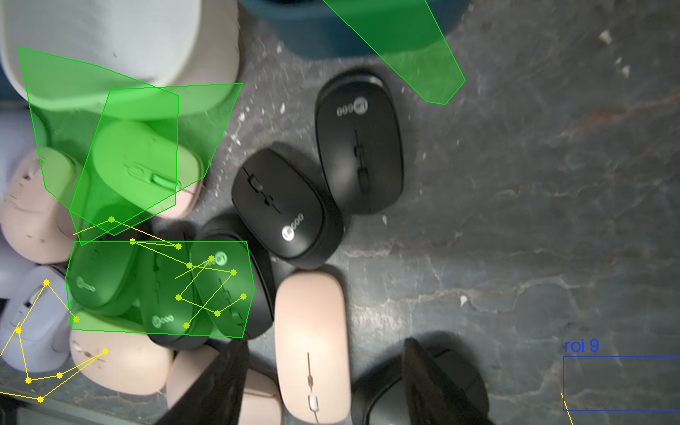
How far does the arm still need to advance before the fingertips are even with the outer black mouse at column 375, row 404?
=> 0.03 m.
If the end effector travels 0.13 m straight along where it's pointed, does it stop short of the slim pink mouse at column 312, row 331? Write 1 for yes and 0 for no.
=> 0
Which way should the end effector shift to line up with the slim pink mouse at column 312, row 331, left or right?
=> Left.
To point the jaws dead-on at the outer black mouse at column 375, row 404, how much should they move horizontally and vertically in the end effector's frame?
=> 0.03 m to the right, then 0.10 m down.
